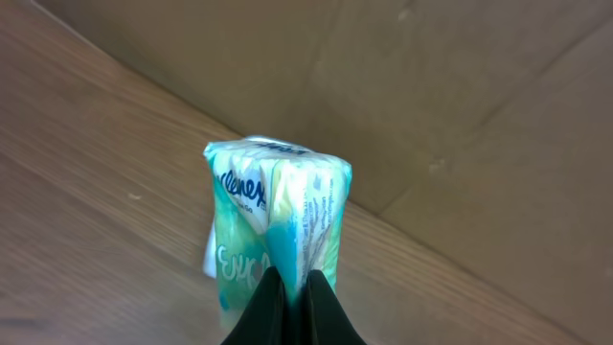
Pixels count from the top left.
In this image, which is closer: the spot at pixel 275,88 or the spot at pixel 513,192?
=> The spot at pixel 513,192 is in front.
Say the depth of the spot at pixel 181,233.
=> 31.1 centimeters from the camera.
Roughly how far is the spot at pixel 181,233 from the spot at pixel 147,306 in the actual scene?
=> It's about 7.1 centimeters.
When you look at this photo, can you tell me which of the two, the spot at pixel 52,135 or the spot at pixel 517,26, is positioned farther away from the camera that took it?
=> I think the spot at pixel 52,135.
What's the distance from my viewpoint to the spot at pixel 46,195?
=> Roughly 29.4 centimeters from the viewpoint.
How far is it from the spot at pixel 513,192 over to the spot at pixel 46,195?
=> roughly 43.4 centimeters
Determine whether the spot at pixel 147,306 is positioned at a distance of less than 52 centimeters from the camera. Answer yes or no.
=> yes
